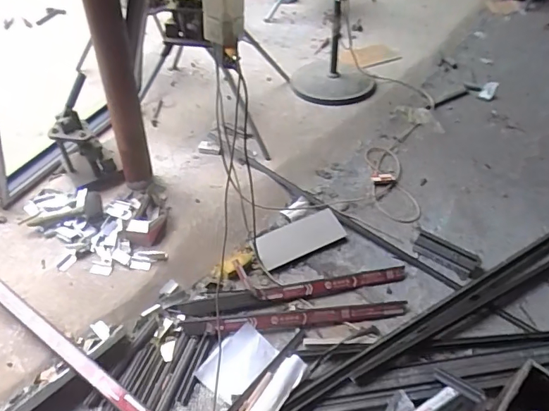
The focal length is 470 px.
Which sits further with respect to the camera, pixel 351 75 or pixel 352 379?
pixel 351 75

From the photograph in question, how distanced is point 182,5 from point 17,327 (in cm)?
126.0

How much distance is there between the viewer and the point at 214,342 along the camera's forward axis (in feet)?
4.663

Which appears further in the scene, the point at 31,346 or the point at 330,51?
the point at 330,51

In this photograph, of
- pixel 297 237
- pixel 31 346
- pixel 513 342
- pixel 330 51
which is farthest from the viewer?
pixel 330 51

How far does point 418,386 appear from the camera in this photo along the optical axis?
1360 millimetres

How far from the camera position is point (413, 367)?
54.91 inches

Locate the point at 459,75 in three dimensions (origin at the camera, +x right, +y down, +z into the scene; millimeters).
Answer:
(1052, -740, 2660)

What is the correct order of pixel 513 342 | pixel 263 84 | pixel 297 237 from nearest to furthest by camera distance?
pixel 513 342 < pixel 297 237 < pixel 263 84

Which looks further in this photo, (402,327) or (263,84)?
(263,84)

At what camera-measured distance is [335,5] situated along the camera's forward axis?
2179 mm

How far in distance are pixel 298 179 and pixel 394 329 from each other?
74.3 cm

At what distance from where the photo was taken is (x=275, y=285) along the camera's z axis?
1612 millimetres

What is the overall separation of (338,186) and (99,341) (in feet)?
3.653

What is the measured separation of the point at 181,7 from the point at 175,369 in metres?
1.311

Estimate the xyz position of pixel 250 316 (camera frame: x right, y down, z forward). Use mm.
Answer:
(-76, 354, 1486)

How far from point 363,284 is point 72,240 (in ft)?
3.378

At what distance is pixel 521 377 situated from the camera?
1.213m

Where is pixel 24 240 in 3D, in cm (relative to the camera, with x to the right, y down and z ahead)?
(-89.3, 12.3, 167.2)

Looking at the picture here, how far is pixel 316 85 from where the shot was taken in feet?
7.670

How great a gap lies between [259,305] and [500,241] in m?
0.964

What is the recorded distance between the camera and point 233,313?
1489 millimetres

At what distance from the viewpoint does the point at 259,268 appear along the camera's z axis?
1.631 meters
